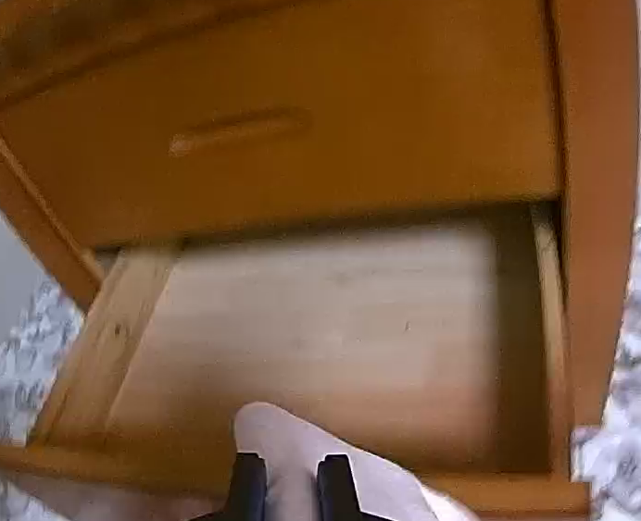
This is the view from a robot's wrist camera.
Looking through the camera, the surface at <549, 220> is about 370 mm away.
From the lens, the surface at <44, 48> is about 310 mm away.
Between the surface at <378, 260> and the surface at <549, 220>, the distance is 161 mm.
